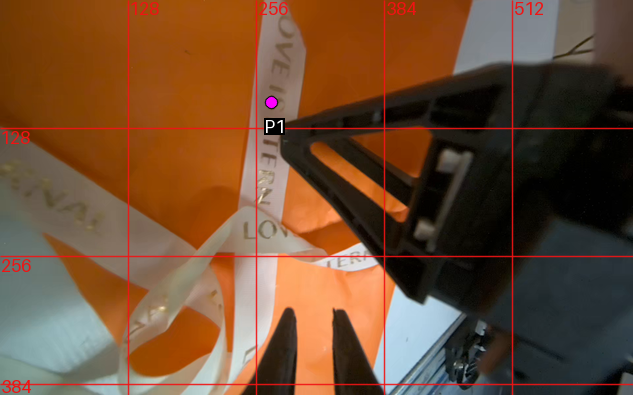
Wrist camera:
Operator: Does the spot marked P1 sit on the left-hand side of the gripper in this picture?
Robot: Yes
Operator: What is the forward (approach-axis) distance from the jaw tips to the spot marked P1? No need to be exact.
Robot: 0.07 m
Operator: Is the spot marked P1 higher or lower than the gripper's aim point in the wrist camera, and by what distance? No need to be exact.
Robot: 0.08 m up
